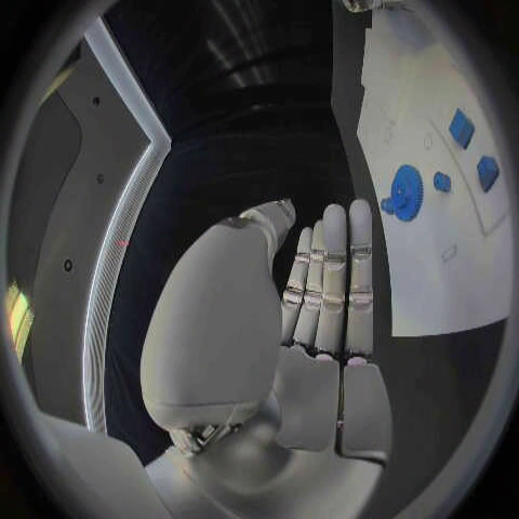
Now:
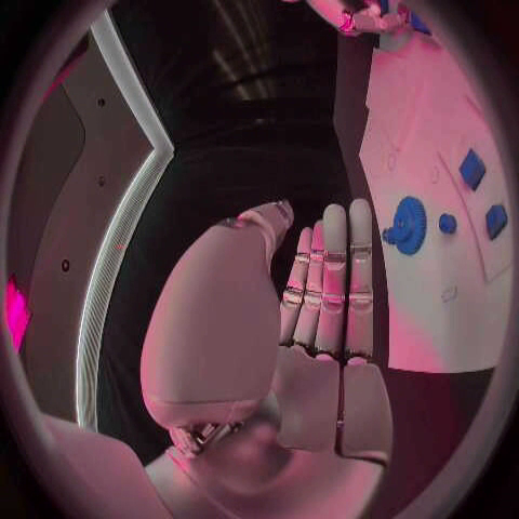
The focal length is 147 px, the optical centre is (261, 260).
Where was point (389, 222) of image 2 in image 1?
[387, 191]
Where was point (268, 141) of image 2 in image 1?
[266, 126]
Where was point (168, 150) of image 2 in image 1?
[165, 143]
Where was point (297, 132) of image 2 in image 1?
[295, 116]
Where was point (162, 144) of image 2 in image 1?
[159, 137]
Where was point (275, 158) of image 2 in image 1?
[273, 143]
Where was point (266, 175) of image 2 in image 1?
[265, 160]
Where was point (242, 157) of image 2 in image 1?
[240, 144]
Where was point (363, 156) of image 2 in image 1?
[361, 133]
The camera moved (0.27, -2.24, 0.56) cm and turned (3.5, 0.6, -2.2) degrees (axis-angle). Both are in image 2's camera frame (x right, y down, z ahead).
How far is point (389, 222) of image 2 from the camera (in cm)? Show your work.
Same point in image 1: (387, 191)
Lens distortion: too large to triangulate
Depth by eye ~ 20.1 cm
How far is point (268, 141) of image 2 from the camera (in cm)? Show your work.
Same point in image 1: (266, 126)
Lens distortion: too large to triangulate
Depth by eye ~ 102.8 cm
